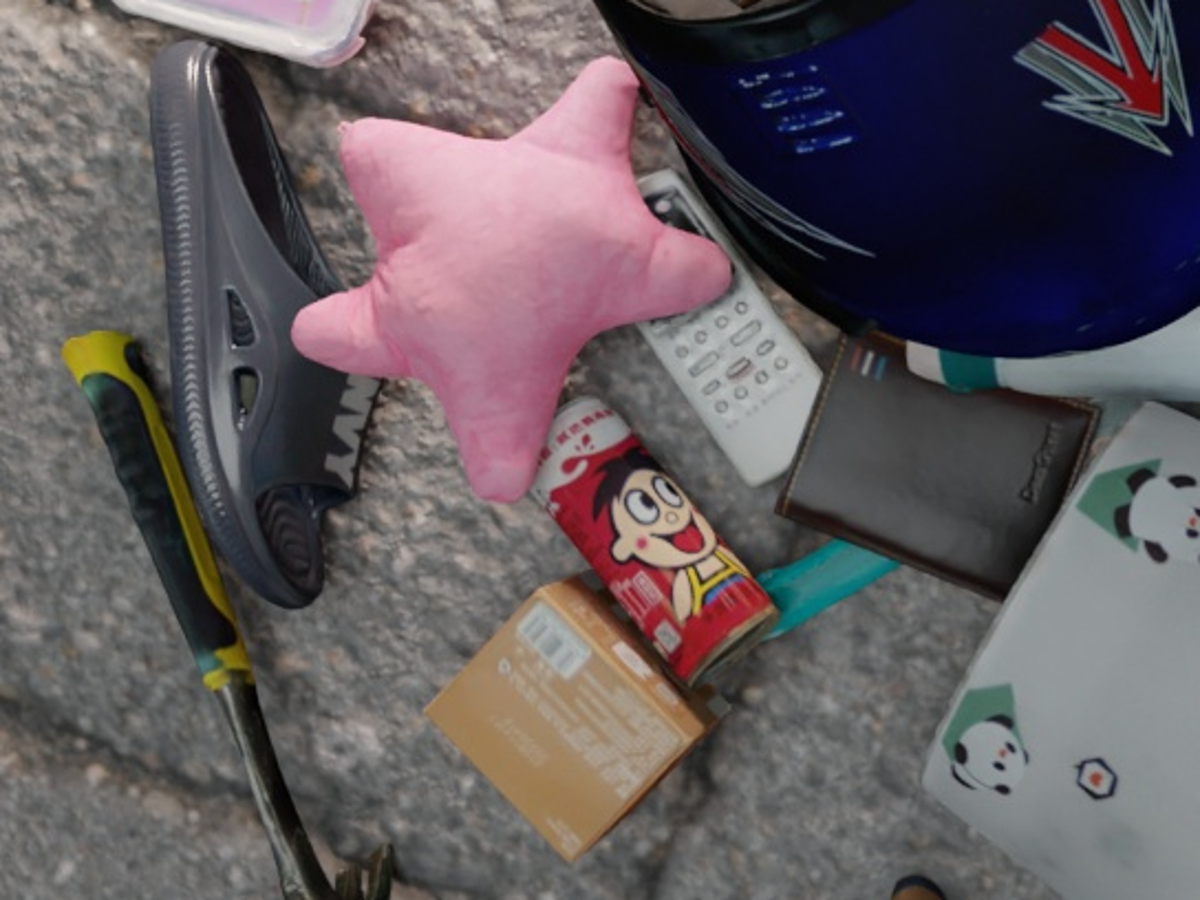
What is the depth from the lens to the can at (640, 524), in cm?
90.9
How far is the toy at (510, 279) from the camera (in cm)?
89.6
